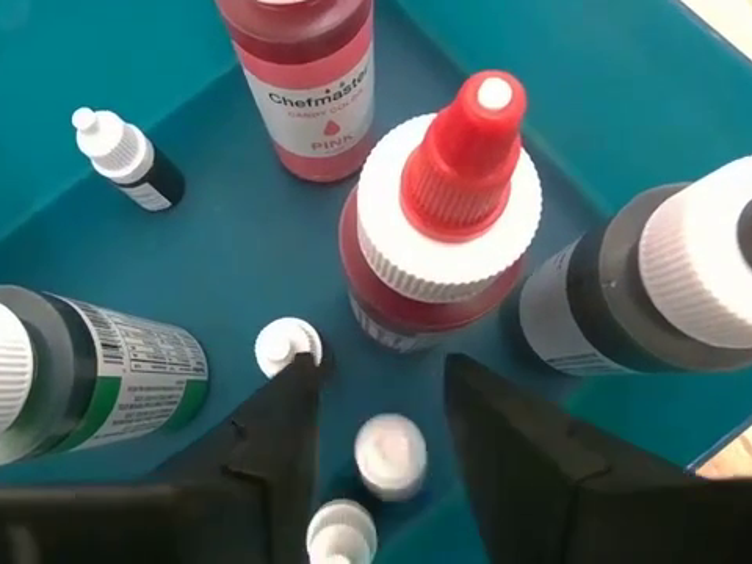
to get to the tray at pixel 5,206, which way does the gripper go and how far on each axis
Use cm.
I'd say 12.4 centimetres to the left, 2.0 centimetres up and 7.7 centimetres forward.
